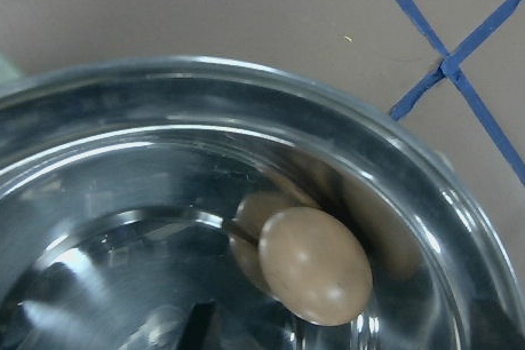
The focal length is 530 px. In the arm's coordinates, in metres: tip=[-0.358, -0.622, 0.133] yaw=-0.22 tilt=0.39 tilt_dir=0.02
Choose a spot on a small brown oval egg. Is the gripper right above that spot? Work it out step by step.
Small brown oval egg: pixel (316, 268)
Spot straight below the gripper: (274, 271)
Offset right in the picture: about 0.016 m
Offset up in the picture: about 0.002 m
Picture right, in the arm's axes = (cos(yaw), sin(yaw)) = (cos(-0.22), sin(-0.22)) = (0.976, -0.218)
Picture up, in the arm's axes = (-sin(yaw), cos(yaw)) = (0.218, 0.976)
Move = offset right * picture right + offset up * picture up = 0.016 * (0.976, -0.218) + 0.002 * (0.218, 0.976) = (0.016, -0.002) m
New position = tip + move = (-0.358, -0.622) + (0.016, -0.002) = (-0.342, -0.624) m
Distance to move = sqrt(0.016^2 + (-0.002)^2) = 0.016 m
Lined up (within 0.02 m)? 0.016 < 0.02, so yes
